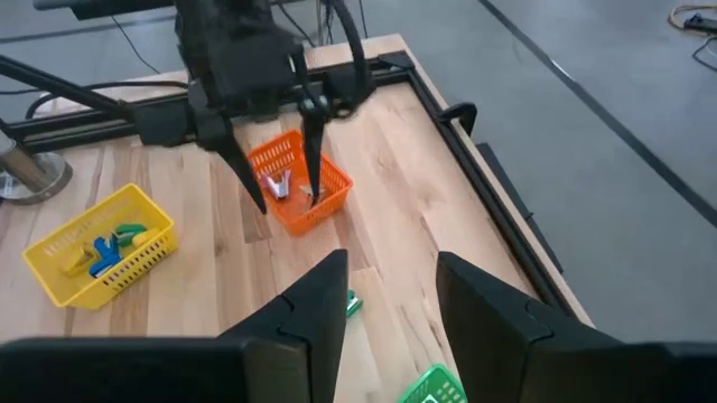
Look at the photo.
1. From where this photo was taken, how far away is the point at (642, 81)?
7.0 feet.
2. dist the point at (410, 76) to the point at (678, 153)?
5.9 feet.
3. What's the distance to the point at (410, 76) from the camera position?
2.4 feet.
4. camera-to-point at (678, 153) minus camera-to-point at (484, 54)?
-1.8 feet.
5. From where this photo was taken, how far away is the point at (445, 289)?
0.3 feet.
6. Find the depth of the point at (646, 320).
4.2 feet.
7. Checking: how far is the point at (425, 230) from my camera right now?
1.7 feet.
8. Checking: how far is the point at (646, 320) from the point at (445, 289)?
5.3 feet.
